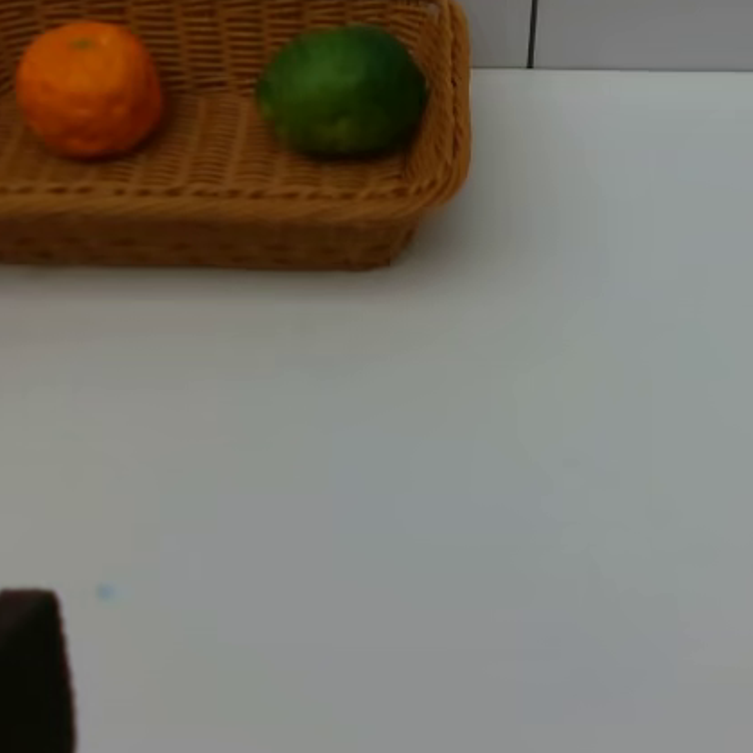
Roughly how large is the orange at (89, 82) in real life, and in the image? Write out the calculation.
Physical size: about 7.1 cm
Edge pixels: (89, 22), (89, 157)
Apparent size = 157 - 22 = 135 px
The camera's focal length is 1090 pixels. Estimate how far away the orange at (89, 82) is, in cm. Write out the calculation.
Distance from the camera = focal length * physical size / apparent size = 1090 * 7.1 / 135 = 57.3 cm
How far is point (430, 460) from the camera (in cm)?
46.7
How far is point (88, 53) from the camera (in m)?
0.565
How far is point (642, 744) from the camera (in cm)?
38.5
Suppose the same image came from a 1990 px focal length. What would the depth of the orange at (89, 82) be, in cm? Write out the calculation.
Distance from the camera = focal length * physical size / apparent size = 1990 * 7.1 / 135 = 104.7 cm
